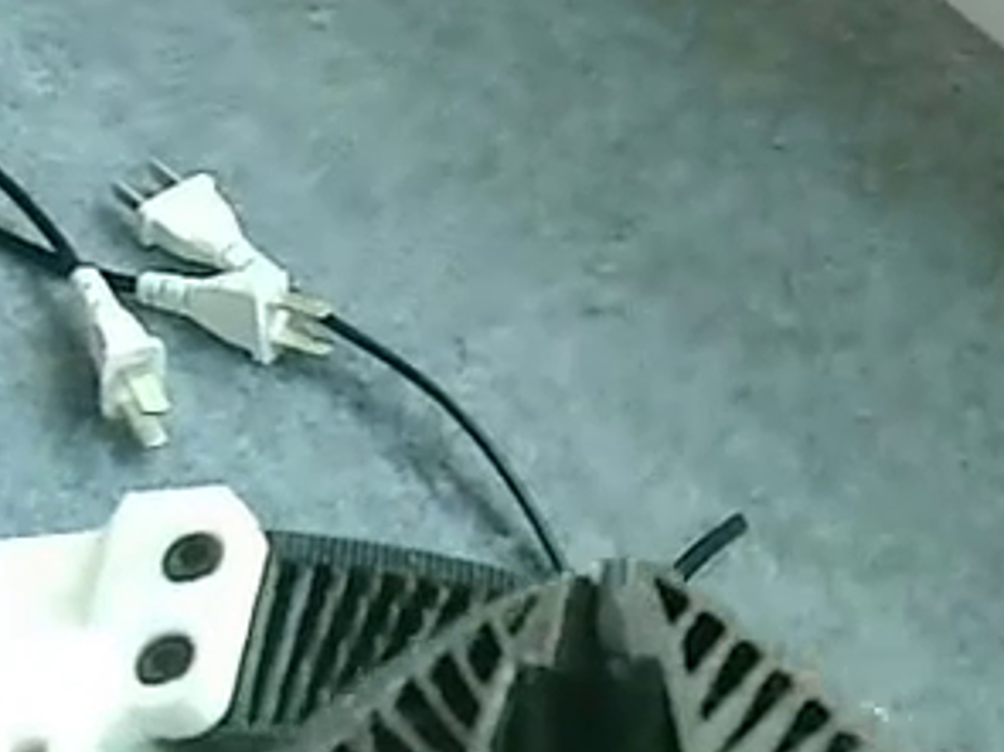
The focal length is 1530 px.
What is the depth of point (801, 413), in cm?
38.5
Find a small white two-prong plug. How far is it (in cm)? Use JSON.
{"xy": [127, 355], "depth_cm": 34.0}
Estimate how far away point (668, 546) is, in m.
0.354
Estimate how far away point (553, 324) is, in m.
0.382
